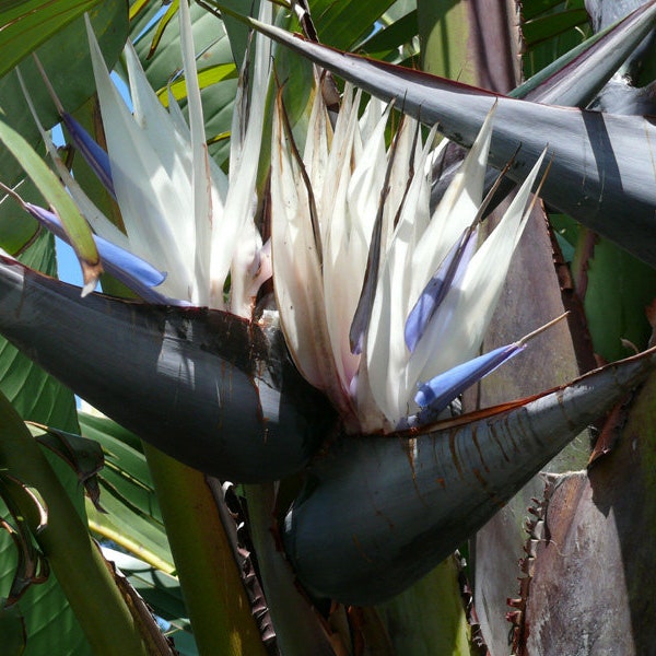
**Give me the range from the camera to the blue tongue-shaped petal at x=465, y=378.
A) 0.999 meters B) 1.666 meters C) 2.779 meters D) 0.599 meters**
A

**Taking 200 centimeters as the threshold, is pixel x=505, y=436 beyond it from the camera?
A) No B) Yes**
A

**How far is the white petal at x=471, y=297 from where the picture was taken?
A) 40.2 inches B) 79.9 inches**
A

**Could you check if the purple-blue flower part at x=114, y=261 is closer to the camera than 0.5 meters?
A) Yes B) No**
B

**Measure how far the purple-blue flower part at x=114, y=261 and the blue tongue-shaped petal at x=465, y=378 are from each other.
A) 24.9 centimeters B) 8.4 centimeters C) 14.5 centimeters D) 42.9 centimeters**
A

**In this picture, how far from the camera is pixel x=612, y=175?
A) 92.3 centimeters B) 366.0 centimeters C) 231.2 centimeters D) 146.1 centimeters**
A

